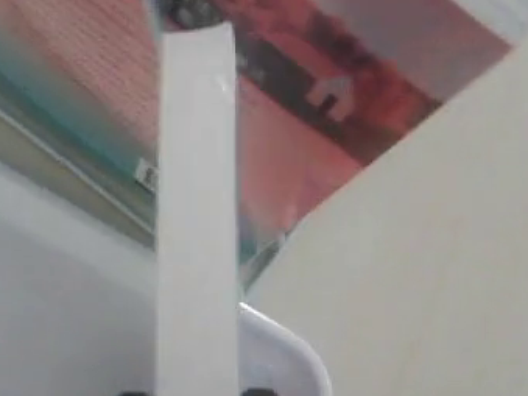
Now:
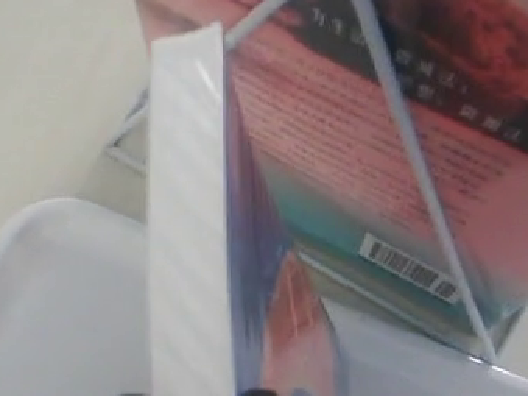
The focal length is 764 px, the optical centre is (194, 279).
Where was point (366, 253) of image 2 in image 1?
[141, 178]
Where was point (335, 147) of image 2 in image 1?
[109, 62]
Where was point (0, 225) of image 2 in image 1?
out of view
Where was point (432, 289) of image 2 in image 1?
hidden
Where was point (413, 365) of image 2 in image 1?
hidden
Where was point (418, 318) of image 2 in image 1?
hidden
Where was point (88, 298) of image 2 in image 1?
out of view
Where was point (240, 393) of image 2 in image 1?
moved
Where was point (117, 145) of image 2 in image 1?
out of view
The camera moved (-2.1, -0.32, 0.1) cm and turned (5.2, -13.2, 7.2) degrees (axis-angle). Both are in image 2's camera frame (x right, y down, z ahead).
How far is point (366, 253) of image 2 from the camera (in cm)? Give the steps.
Match in image 1: (141, 178)
Lens distortion: small
With the camera's turn undone = (141, 178) rotated by (-5.2, 13.2, -7.2) degrees = (310, 244)
Parallax in x = 310 − 366 = -56 px
Pixels from centre = 310 − 194 = 116 px
Depth = (focal length × move right − pixels from centre × move ahead) / parallax = (764 × (-2.1) − 116 × 0.1) / (-56) = (-1604.4 − 11.6) / (-56) = -1616 / (-56) = 28.9 cm
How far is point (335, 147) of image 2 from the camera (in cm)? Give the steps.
Match in image 1: (109, 62)
Lens distortion: small
With the camera's turn undone = (109, 62) rotated by (-5.2, 13.2, -7.2) degrees = (264, 137)
Parallax in x = 264 − 335 = -71 px
Pixels from centre = 264 − 194 = 70 px
Depth = (focal length × move right − pixels from centre × move ahead) / parallax = (764 × (-2.1) − 70 × 0.1) / (-71) = (-1604.4 − 7) / (-71) = -1611.4 / (-71) = 22.7 cm
